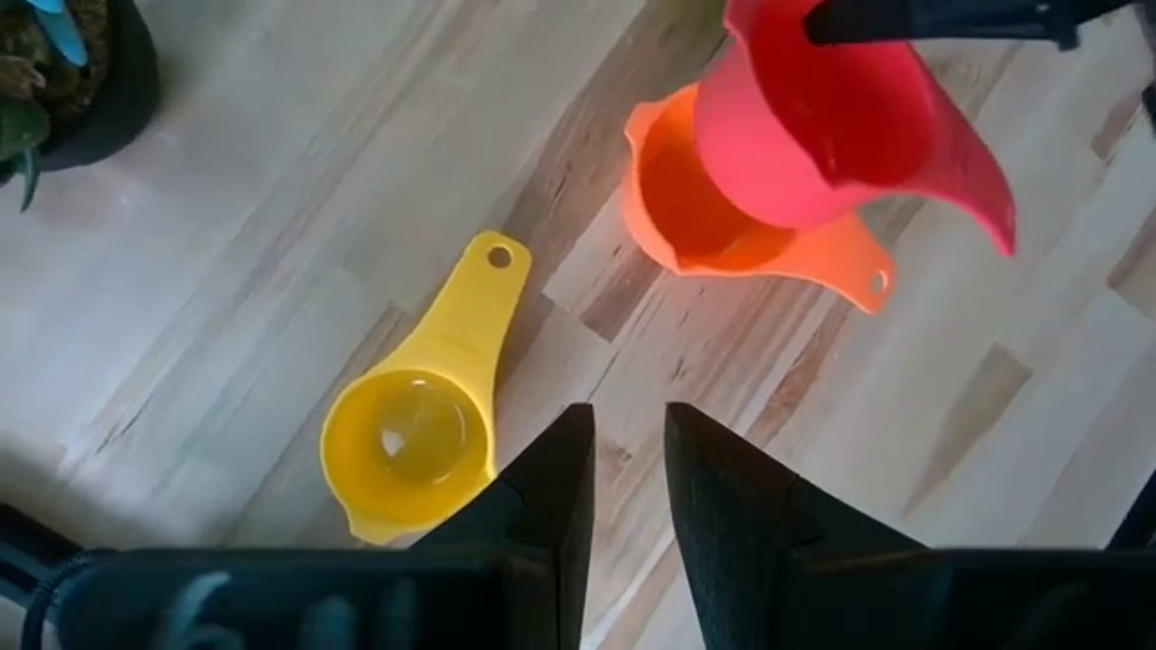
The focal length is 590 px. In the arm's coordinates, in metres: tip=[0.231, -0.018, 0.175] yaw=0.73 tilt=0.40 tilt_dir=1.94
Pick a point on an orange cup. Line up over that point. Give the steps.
Orange cup: pixel (689, 226)
Spot straight below the gripper: (549, 378)
Gap right in the picture ~ 0.065 m
Gap up in the picture ~ 0.073 m
Picture right, in the arm's axes = (cos(yaw), sin(yaw)) = (cos(0.73), sin(0.73)) = (0.745, 0.667)
Picture up, in the arm's axes = (-sin(yaw), cos(yaw)) = (-0.667, 0.745)
Move = gap right * picture right + gap up * picture up = 0.065 * (0.745, 0.667) + 0.073 * (-0.667, 0.745) = (0.000, 0.098) m
Goal = tip + move = (0.231, -0.018) + (0.000, 0.098) = (0.231, 0.080) m
Distance to move = sqrt(0.000**2 + 0.098**2) = 0.098 m
Already lined up (within 0.02 m)? 0.098 >= 0.02, so no
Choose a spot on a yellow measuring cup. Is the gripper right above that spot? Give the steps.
Yellow measuring cup: pixel (407, 436)
Spot straight below the gripper: (549, 378)
Gap right in the picture ~ -0.069 m
Gap up in the picture ~ -0.027 m
Picture right, in the arm's axes = (cos(yaw), sin(yaw)) = (cos(0.73), sin(0.73)) = (0.745, 0.667)
Picture up, in the arm's axes = (-sin(yaw), cos(yaw)) = (-0.667, 0.745)
Move = gap right * picture right + gap up * picture up = -0.069 * (0.745, 0.667) + (-0.027) * (-0.667, 0.745) = (-0.033, -0.066) m
Goal = tip + move = (0.231, -0.018) + (-0.033, -0.066) = (0.198, -0.084) m
Distance to move = sqrt((-0.033)**2 + (-0.066)**2) = 0.074 m
Lined up (within 0.02 m)? 0.074 >= 0.02, so no
